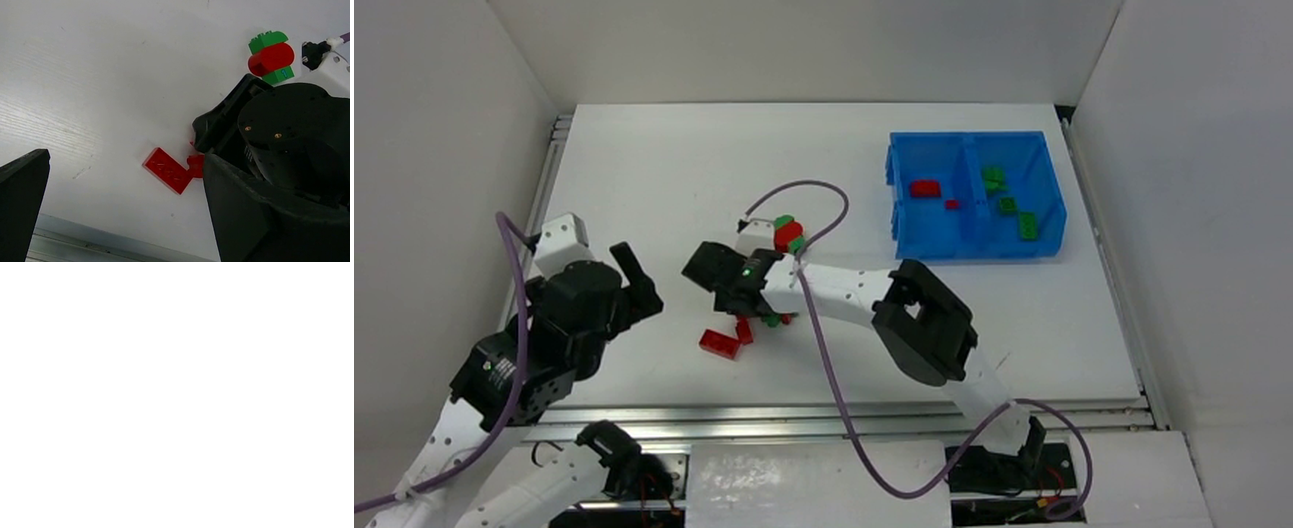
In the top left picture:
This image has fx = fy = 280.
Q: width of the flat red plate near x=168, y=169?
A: 3.1 cm.
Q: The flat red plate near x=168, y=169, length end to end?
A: 6.7 cm.
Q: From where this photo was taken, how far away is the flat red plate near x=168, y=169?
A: 38.2 cm.
